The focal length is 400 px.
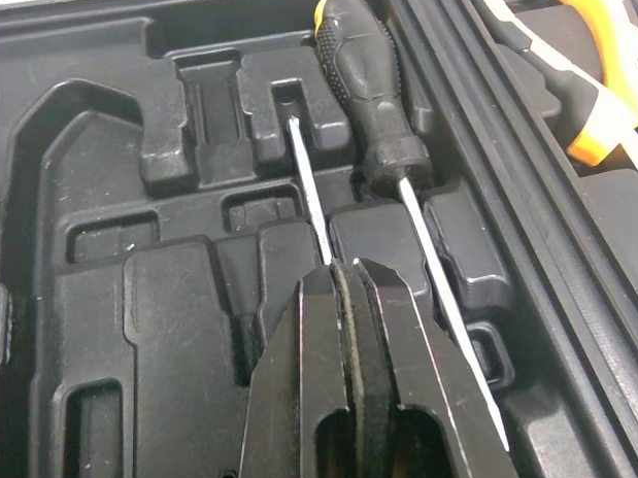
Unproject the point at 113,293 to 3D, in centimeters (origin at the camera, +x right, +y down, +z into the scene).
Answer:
(-5.1, 1.3, 10.0)

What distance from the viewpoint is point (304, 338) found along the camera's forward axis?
6.8 cm

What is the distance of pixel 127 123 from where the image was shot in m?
0.133

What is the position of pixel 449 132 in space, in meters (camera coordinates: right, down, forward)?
(0.037, -0.030, 0.114)

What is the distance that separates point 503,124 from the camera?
4.38 inches

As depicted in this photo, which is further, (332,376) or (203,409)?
(203,409)

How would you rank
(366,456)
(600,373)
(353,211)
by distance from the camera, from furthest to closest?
(353,211) → (600,373) → (366,456)

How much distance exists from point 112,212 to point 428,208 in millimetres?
91

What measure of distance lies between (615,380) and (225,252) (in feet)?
0.303

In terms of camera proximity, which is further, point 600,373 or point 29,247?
point 29,247

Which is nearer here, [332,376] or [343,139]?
[332,376]

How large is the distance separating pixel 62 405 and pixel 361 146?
10.3 cm

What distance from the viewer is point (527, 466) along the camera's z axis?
0.269 feet

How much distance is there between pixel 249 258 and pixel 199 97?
2.70 inches

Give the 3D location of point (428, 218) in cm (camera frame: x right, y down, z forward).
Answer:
(3.0, -0.5, 10.9)

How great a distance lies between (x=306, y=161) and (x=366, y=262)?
4.2 cm

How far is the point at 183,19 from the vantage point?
0.139 meters

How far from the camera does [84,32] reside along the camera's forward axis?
135 mm

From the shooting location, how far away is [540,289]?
0.093m

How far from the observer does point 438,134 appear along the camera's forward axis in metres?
0.120

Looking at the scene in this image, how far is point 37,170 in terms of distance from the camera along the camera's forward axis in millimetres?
123

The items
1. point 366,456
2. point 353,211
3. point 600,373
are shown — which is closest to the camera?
point 366,456

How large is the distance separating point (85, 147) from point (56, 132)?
1.1cm
